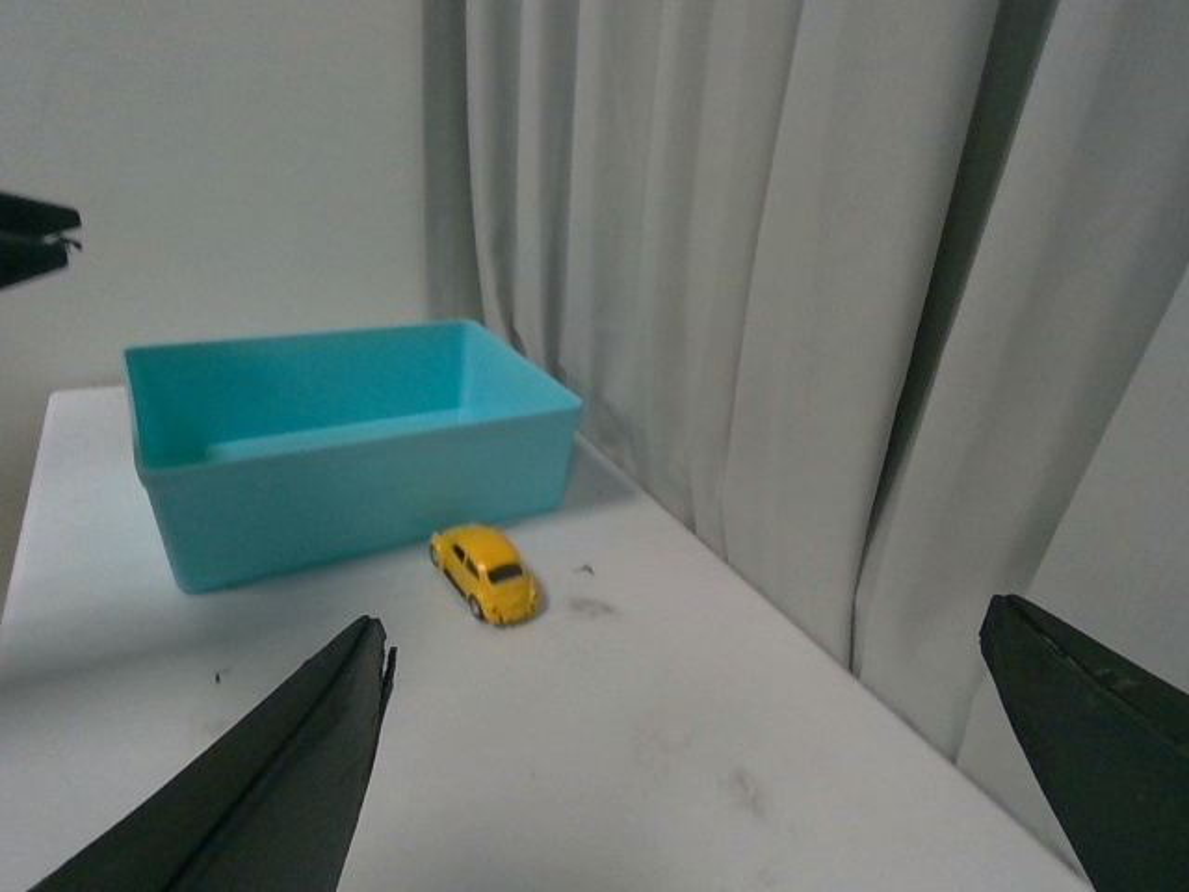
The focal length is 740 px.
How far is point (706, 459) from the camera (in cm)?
58.4
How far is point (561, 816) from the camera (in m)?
0.39
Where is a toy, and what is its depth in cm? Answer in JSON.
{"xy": [485, 571], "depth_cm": 50.1}
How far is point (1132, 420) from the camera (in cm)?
28.8
